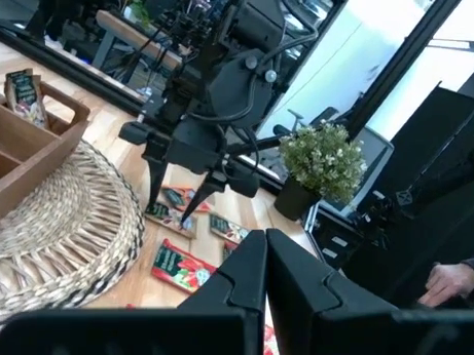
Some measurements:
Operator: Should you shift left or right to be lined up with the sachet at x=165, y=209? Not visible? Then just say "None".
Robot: Left
